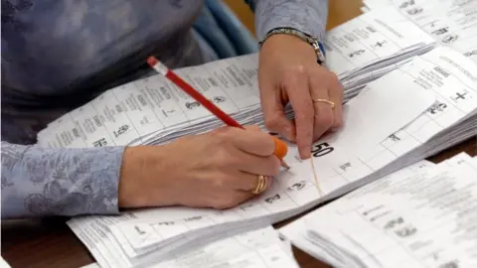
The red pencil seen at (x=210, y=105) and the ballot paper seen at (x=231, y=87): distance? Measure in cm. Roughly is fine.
16
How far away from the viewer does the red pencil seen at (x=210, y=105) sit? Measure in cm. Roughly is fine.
96
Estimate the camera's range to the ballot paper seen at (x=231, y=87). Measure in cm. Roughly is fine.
112
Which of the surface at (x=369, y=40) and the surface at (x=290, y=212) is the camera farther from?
surface at (x=369, y=40)
